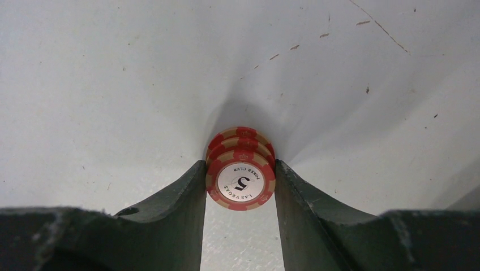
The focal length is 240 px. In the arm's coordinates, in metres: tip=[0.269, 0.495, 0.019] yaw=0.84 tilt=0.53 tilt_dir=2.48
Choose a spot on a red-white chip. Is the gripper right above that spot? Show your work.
Red-white chip: at (240, 175)
Where the gripper would land: (241, 164)
Gap right in the picture: about 0.001 m
Gap up in the picture: about 0.005 m, ignoring height (the point only appears below the landing spot because of the viewpoint)
Picture right, in the arm's axes = (cos(yaw), sin(yaw)) = (cos(0.84), sin(0.84)) = (0.667, 0.745)
Picture up, in the arm's axes = (-sin(yaw), cos(yaw)) = (-0.745, 0.667)
Move = gap right * picture right + gap up * picture up = 0.001 * (0.667, 0.745) + 0.005 * (-0.745, 0.667) = (-0.003, 0.004) m
Goal = tip + move = (0.269, 0.495) + (-0.003, 0.004) = (0.266, 0.499) m
Length of the move = sqrt((-0.003)^2 + 0.004^2) = 0.005 m
Lined up (within 0.02 m)? 0.005 < 0.02, so yes
